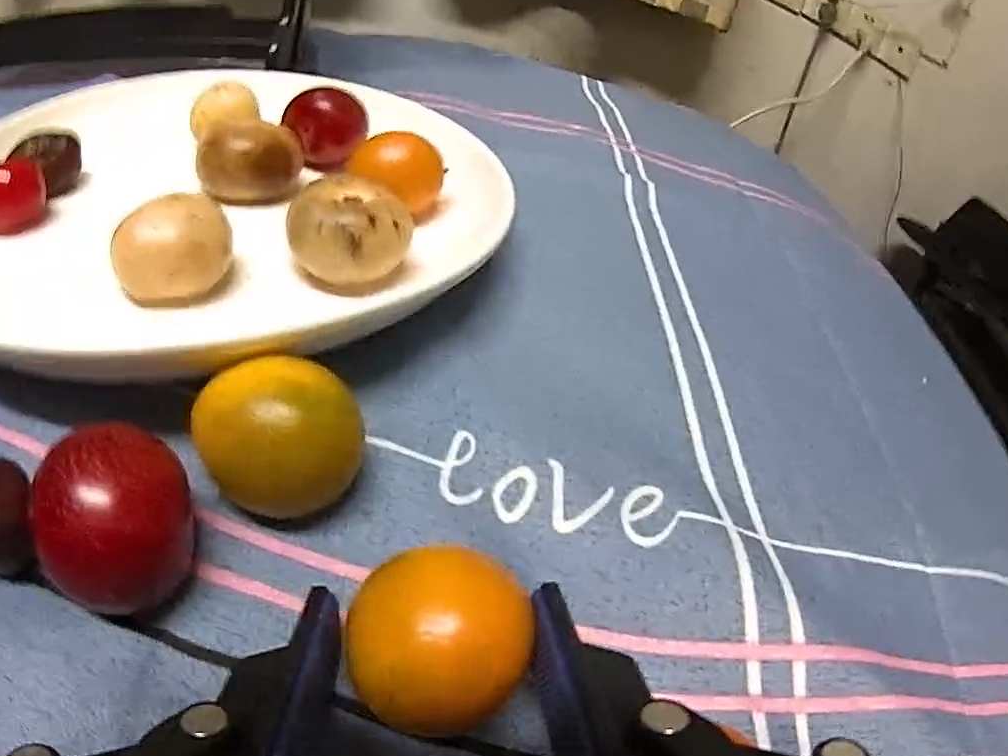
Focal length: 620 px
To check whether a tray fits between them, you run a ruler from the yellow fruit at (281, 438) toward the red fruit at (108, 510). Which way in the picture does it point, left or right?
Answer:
left
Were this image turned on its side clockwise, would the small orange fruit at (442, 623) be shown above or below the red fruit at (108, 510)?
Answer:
below
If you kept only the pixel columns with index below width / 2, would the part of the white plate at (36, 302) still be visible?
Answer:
yes
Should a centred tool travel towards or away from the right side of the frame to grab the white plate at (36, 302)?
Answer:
away from
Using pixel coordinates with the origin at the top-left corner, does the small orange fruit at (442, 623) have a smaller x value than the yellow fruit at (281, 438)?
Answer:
no
